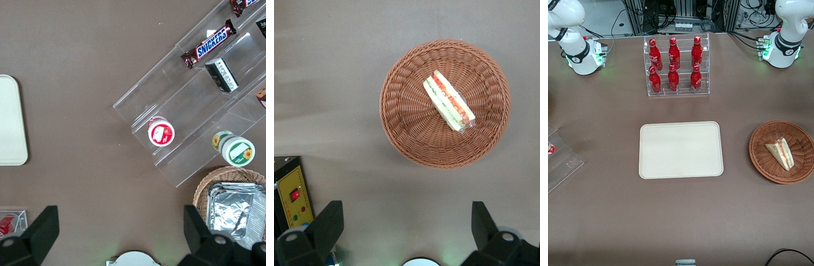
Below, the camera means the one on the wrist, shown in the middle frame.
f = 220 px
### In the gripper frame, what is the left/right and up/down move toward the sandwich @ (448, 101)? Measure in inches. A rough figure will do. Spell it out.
two inches to the right, three inches up

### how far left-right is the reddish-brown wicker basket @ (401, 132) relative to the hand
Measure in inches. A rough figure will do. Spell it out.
two inches to the left

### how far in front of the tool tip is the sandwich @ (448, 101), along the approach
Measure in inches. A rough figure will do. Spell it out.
twelve inches

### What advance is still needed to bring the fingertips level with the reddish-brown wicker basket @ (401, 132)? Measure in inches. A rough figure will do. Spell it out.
fifteen inches

